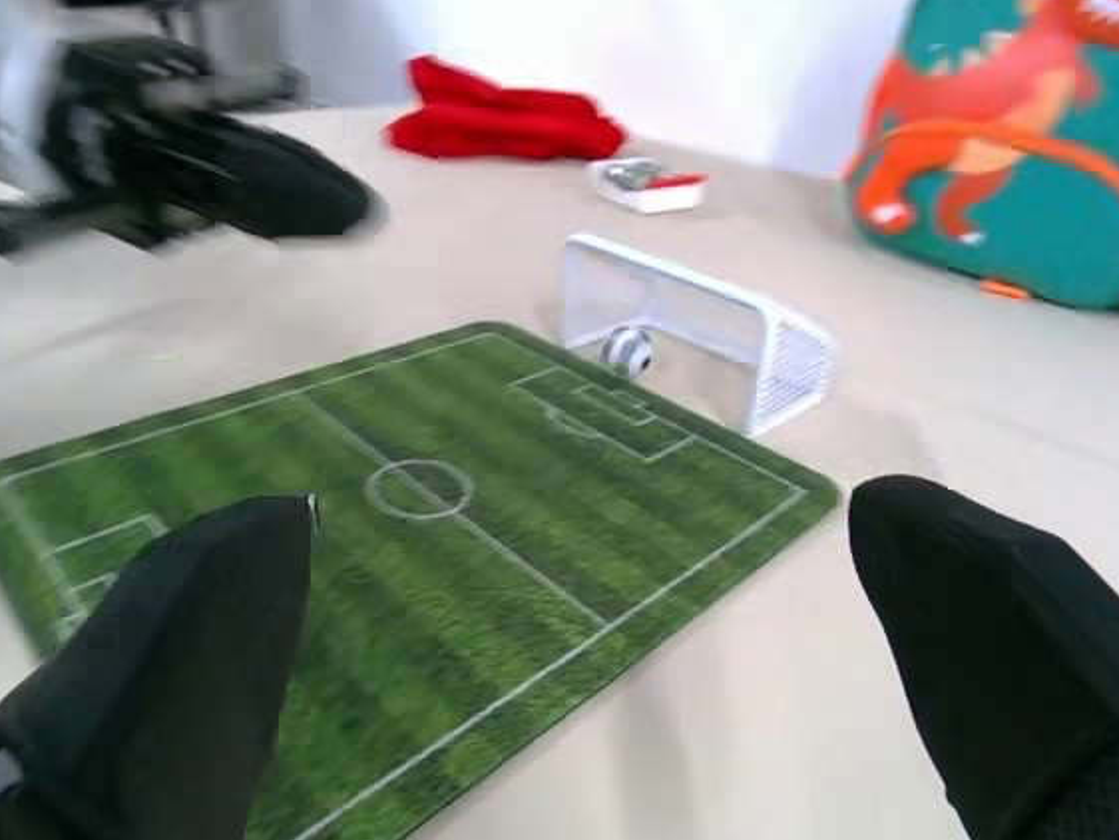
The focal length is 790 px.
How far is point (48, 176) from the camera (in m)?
0.25
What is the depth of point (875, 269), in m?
0.54
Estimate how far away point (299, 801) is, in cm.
17.0
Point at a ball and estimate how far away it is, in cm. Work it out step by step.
Pixel: (630, 347)
Endpoints: (602, 352), (652, 352)
Size in pixels = 652 - 602 = 50 px
Physical size: about 2.4 cm
Depth = focal length * physical size / size in pixels = 790 * 2.4 / 50 = 37.9 cm
